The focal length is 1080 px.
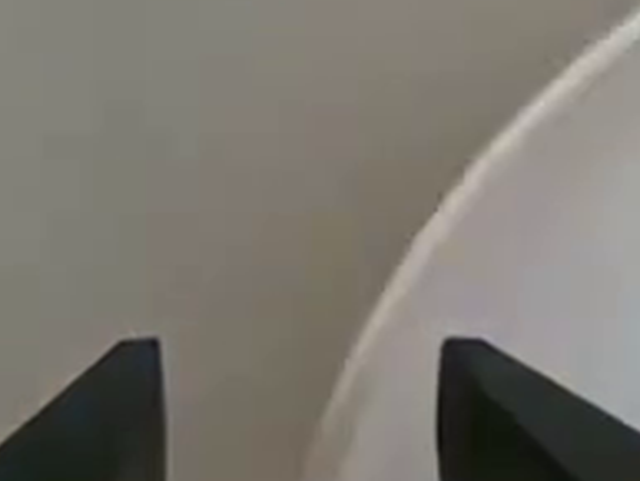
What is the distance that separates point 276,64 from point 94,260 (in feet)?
0.11

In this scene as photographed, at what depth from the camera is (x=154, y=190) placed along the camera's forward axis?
0.424 ft

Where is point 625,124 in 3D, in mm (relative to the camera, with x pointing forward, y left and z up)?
(131, -35, 14)

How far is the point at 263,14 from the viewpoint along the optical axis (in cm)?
13.1

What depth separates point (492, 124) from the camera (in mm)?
131

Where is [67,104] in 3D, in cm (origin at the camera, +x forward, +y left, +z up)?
(13.0, 3.1, 1.7)

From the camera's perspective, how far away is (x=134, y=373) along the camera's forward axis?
95mm

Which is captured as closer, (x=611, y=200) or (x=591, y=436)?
(x=591, y=436)

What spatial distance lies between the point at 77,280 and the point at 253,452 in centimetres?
2.9

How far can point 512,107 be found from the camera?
0.431 ft

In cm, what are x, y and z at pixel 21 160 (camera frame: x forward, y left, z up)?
(12.9, 3.7, 1.0)

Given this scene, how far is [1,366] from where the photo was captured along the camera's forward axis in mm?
127

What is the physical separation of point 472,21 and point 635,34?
1.9 cm

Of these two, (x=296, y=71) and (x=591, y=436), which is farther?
(x=296, y=71)

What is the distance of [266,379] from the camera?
5.04 inches

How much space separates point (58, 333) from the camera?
0.419 ft

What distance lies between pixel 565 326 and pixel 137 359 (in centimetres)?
5.5

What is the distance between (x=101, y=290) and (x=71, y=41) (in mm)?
31

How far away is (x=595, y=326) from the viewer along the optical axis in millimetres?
129

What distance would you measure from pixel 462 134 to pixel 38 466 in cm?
7.3

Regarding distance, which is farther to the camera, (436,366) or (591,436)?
(436,366)
